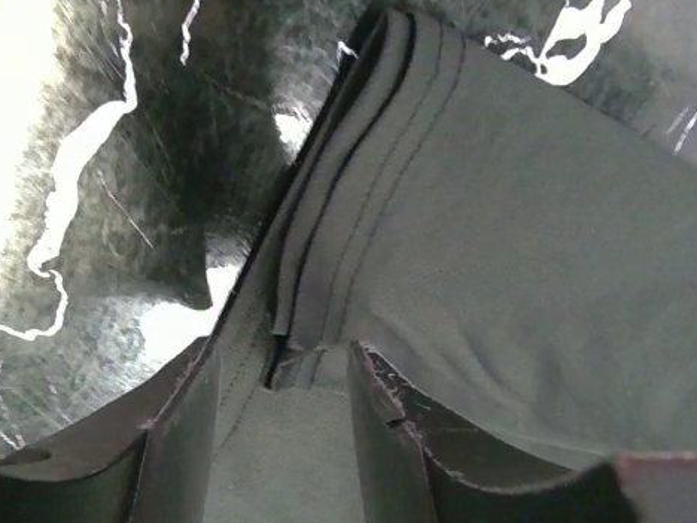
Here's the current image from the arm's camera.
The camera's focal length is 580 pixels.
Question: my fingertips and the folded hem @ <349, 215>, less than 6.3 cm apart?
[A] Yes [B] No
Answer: [A]

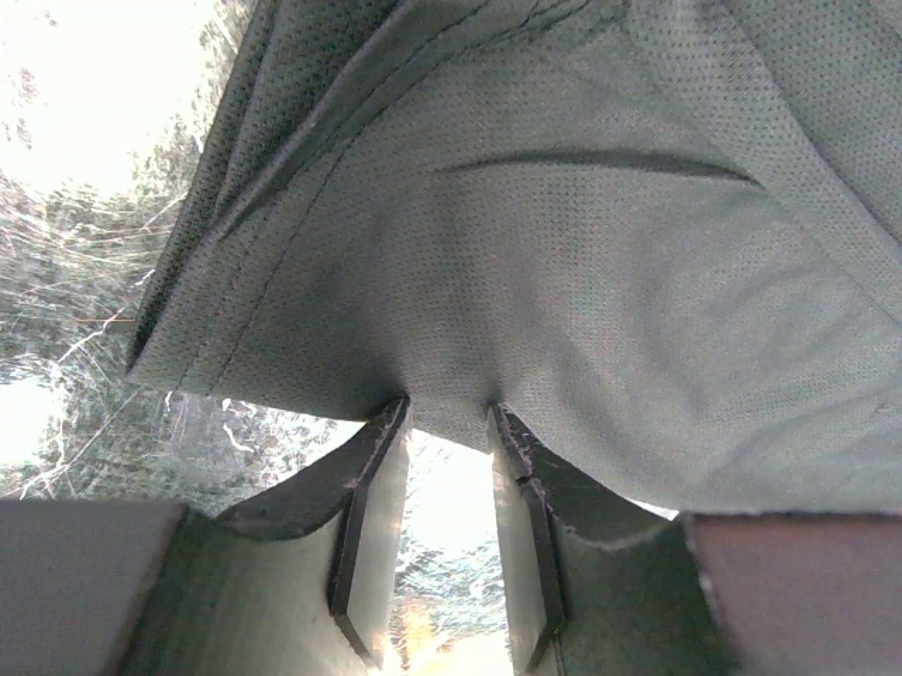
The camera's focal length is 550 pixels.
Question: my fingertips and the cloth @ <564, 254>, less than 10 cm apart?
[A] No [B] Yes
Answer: [B]

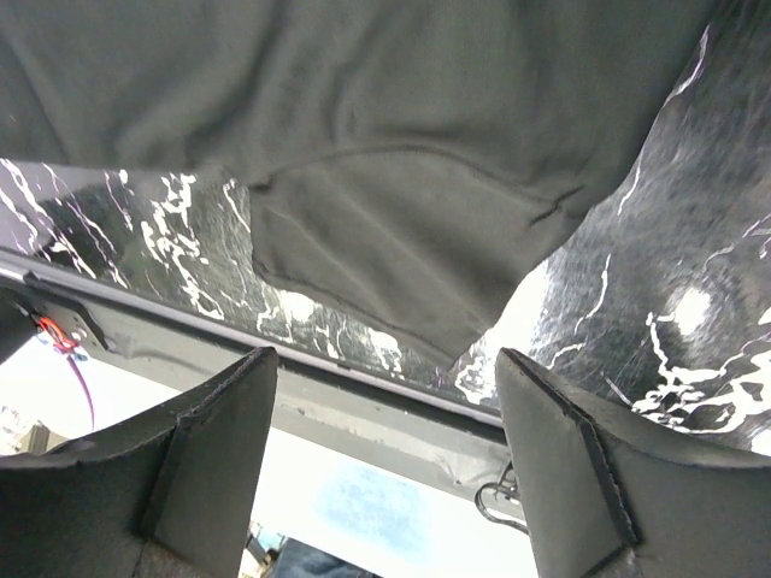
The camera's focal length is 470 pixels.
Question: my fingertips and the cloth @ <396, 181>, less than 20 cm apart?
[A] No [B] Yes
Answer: [B]

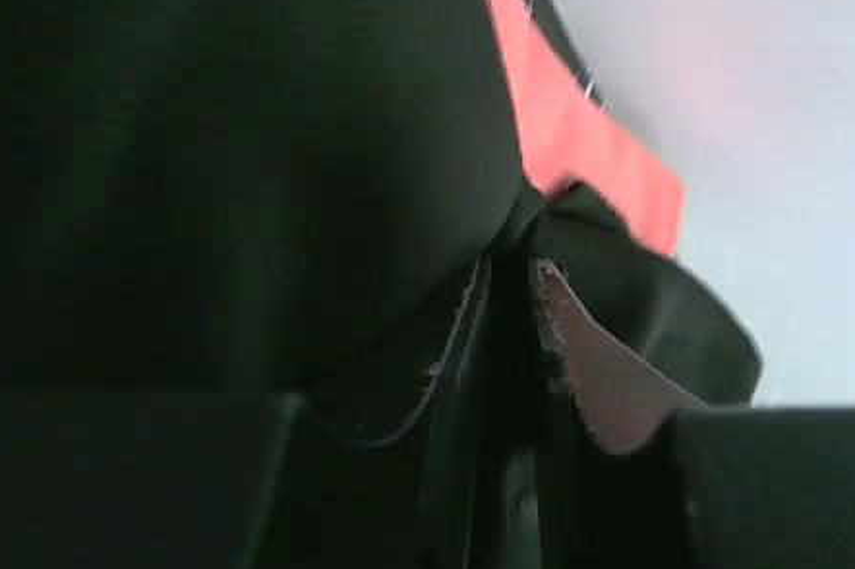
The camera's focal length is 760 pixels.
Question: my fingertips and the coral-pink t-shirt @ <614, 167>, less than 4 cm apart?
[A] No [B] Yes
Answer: [A]

